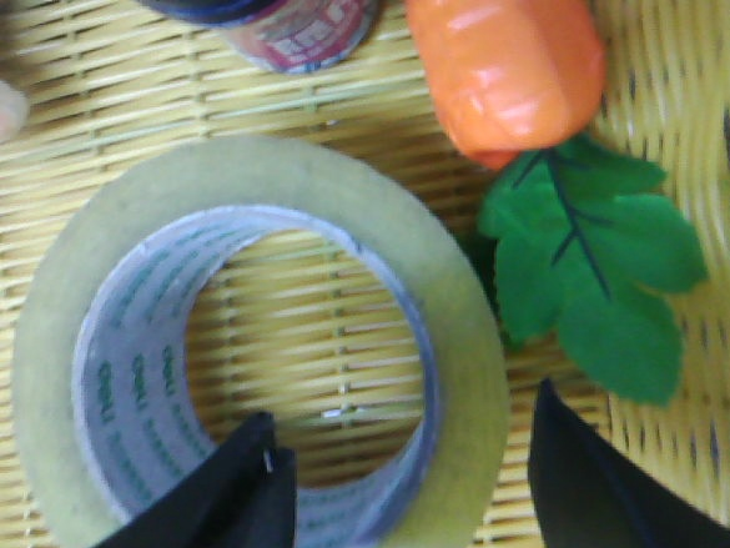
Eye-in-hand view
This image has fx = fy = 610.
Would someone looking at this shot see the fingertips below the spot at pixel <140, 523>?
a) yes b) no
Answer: b
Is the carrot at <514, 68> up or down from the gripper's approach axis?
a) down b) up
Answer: b
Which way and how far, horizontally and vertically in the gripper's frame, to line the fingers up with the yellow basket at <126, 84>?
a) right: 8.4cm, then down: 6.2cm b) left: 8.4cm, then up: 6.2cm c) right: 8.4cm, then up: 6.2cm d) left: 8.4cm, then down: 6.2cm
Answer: b
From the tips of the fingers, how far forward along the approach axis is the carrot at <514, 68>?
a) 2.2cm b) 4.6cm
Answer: b
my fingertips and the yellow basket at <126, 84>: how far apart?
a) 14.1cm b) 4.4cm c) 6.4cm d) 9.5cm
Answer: a
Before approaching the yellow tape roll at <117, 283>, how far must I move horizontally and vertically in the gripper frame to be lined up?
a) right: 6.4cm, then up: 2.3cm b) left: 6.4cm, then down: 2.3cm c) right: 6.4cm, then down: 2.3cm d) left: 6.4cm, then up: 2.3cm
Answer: d
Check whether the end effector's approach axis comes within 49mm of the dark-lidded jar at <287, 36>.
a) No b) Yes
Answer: a
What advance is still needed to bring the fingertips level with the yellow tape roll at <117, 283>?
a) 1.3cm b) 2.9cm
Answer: b
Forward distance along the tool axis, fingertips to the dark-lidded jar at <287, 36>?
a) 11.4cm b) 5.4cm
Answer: b
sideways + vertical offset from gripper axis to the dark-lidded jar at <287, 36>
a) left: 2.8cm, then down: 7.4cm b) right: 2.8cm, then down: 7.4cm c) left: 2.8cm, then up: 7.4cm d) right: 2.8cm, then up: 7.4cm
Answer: c
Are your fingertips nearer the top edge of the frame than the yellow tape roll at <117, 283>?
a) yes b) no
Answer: b
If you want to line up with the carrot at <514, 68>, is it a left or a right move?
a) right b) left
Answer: a
